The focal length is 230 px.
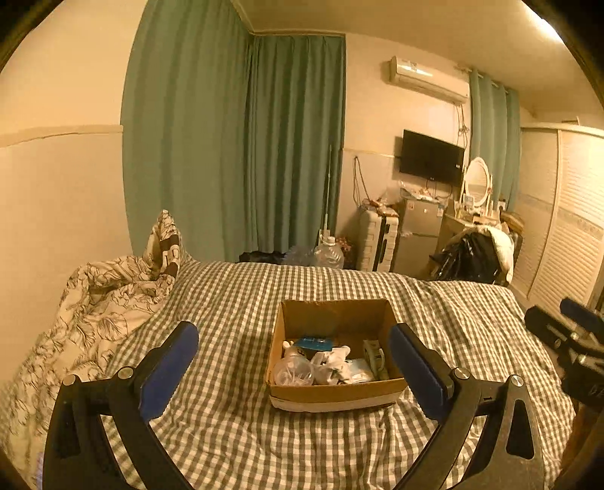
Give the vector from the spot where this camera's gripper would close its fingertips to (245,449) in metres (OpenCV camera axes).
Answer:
(-0.073, 0.261, 0.132)

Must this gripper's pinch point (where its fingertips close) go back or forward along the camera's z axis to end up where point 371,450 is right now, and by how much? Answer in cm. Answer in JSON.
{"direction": "forward", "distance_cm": 11.4}

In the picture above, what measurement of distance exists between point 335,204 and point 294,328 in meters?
1.929

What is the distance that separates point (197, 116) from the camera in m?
1.085

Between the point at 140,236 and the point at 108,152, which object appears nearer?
the point at 108,152

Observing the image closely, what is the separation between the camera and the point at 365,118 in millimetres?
1872

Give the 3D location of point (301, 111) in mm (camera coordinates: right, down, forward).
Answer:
(82, -1414, 1918)

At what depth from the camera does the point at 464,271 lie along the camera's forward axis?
3.866ft

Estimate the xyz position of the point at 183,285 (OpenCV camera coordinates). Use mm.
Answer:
(-321, 82, 623)

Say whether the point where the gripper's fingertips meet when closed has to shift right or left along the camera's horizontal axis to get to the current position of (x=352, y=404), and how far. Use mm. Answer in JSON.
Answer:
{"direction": "right", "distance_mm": 95}

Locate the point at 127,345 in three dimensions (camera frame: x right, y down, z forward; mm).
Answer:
(-362, 190, 384)

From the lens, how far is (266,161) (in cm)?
215.1

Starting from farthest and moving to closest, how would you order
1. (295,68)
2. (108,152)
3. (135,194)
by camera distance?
(295,68) → (135,194) → (108,152)

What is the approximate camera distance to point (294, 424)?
0.319m

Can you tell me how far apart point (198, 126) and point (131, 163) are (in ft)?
2.066

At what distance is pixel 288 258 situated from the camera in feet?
6.487

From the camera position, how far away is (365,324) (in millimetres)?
461

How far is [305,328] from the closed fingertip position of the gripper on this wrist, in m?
0.363

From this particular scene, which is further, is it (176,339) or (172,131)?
(172,131)

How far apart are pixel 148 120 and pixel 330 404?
111.0 cm

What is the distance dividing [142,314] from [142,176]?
619 mm

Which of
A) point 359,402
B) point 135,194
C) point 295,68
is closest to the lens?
point 359,402

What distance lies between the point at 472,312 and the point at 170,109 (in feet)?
4.798

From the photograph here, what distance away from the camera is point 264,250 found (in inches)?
98.33

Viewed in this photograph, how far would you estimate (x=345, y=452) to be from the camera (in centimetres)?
25.7

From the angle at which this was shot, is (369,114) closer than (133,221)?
No

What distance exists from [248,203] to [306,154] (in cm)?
75.8
